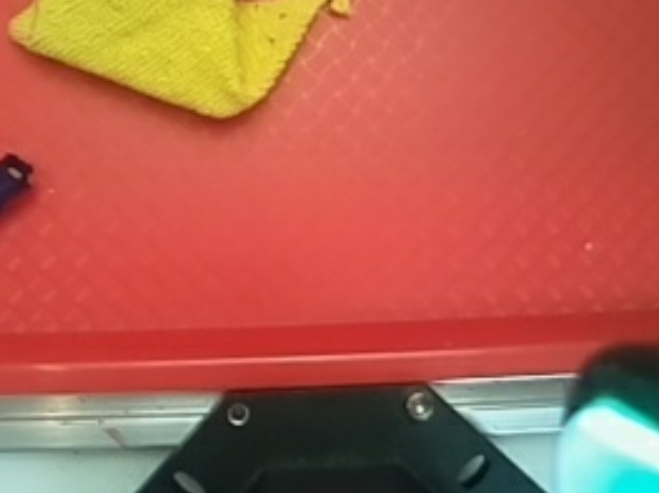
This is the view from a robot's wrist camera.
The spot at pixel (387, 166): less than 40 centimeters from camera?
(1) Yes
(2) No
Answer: (1)
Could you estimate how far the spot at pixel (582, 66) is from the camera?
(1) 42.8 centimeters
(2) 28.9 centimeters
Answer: (2)
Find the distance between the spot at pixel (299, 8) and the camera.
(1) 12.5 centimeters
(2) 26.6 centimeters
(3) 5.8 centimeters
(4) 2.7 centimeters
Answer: (2)
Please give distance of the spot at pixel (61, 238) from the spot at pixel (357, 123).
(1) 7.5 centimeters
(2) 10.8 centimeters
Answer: (2)
